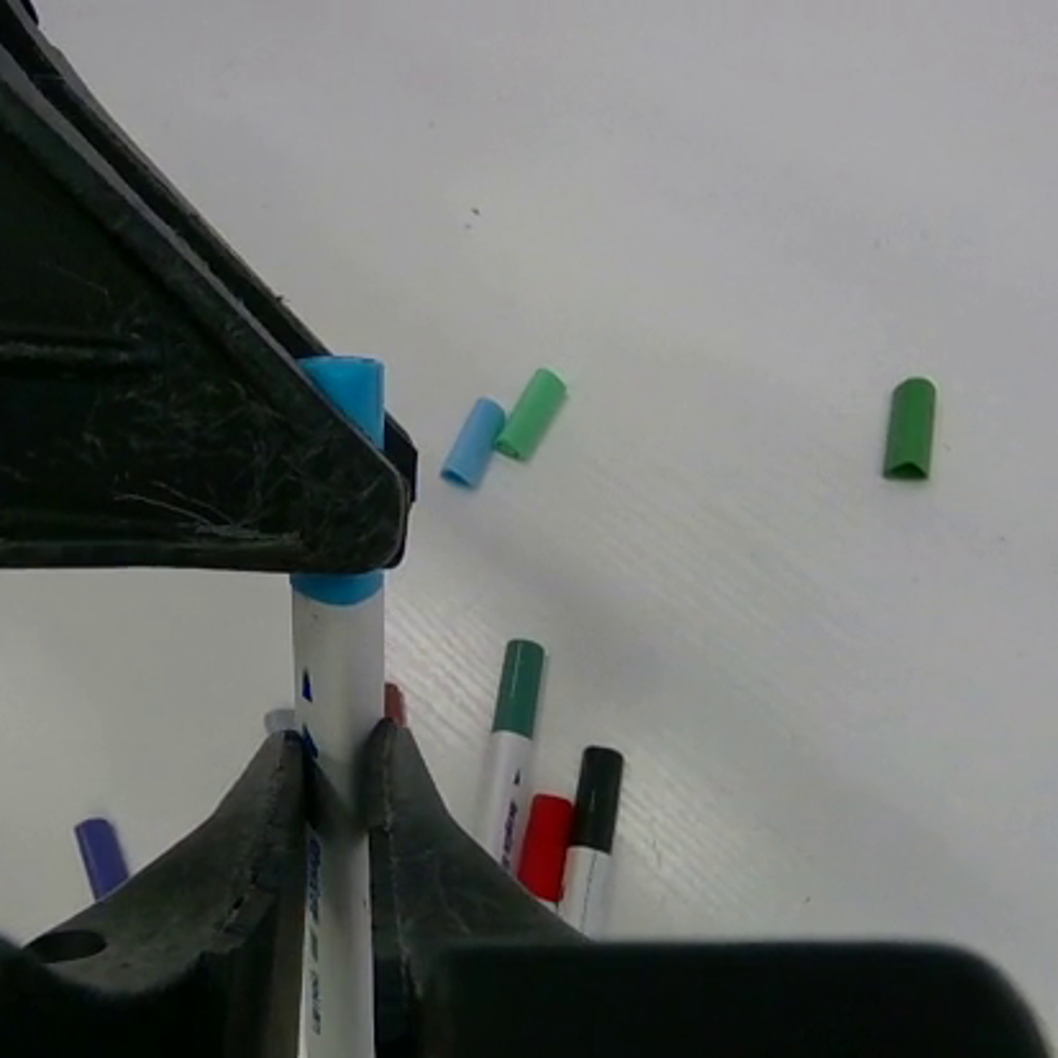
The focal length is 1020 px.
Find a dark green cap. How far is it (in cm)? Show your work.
Pixel: (523, 659)
Opposite edges: (512, 732), (527, 641)
Size in pixels = √((527 - 512)² + (732 - 641)²) = 92 px
True size ≈ 2.9 cm
Depth = focal length · true size / size in pixels = 1020 · 2.9 / 92 = 32.2 cm
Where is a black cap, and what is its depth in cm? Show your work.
Pixel: (605, 767)
Opposite edges: (590, 847), (604, 748)
Size in pixels = √((604 - 590)² + (847 - 748)²) = 100 px
True size ≈ 2.9 cm
Depth = focal length · true size / size in pixels = 1020 · 2.9 / 100 = 29.6 cm
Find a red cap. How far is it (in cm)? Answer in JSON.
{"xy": [554, 813], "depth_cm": 29.6}
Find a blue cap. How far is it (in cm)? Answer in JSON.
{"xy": [472, 447], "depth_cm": 34.7}
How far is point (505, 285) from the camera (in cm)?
37.4
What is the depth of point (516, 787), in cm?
30.3
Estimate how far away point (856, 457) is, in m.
0.311
